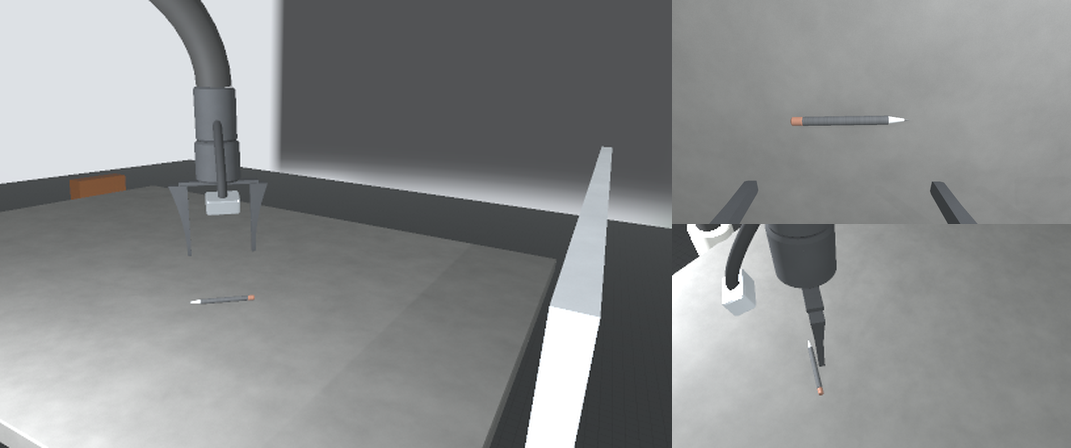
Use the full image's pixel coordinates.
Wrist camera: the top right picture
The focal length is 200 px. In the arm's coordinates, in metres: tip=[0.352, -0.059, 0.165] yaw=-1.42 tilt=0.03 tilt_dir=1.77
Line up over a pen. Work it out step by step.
Pen: at (845, 120)
Spot straight below the gripper: (847, 127)
Error right in the picture ≈ -0.002 m
Error up in the picture ≈ 0.009 m
Picture right, in the arm's axes = (cos(yaw), sin(yaw)) = (cos(-1.42), sin(-1.42)) = (0.150, -0.989)
Picture up, in the arm's axes = (-sin(yaw), cos(yaw)) = (0.989, 0.150)
Move = error right × picture right + error up × picture up = -0.002 × (0.150, -0.989) + 0.009 × (0.989, 0.150) = (0.009, 0.003) m
Target = tip + move = (0.352, -0.059) + (0.009, 0.003) = (0.361, -0.056) m
Distance to move = √(0.009² + 0.003²) = 0.009 m
Already lined up (within 0.02 m)? 0.009 < 0.02, so yes
